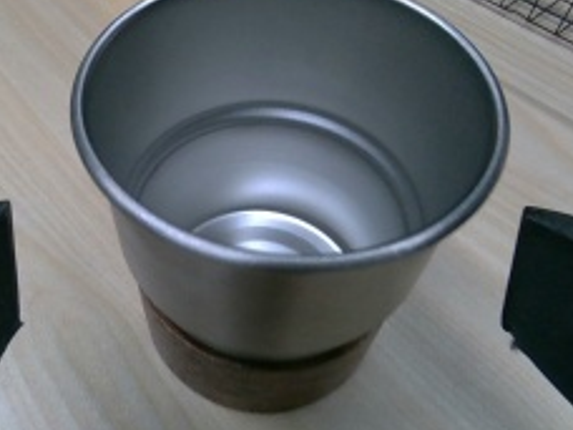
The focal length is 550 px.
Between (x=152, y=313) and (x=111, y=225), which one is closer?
(x=152, y=313)

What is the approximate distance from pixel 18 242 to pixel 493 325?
149 mm

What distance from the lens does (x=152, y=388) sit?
148 millimetres

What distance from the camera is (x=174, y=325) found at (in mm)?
125

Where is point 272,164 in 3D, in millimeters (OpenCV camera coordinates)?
(-4, -15, 159)

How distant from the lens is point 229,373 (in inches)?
5.01

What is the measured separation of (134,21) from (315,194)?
0.073 metres

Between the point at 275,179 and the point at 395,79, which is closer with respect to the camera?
the point at 395,79

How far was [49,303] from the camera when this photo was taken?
158 mm

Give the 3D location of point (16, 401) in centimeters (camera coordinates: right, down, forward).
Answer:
(-7.3, 5.1, 14.1)

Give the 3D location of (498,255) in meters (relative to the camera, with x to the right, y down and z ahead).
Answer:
(0.066, 0.012, 0.186)

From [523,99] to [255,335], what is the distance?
0.175m

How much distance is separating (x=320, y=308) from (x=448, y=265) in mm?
99

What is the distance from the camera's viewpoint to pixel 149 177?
13.9 centimetres

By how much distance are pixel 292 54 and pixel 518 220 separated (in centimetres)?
10.4

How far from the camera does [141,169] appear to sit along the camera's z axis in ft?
0.438

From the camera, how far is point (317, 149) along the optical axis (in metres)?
0.153

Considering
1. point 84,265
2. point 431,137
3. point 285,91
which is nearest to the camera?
point 431,137

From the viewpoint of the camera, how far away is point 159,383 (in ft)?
0.489

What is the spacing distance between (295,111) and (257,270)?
7.7 centimetres

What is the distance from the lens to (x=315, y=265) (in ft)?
0.261

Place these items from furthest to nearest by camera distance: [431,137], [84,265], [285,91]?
[84,265] > [285,91] > [431,137]
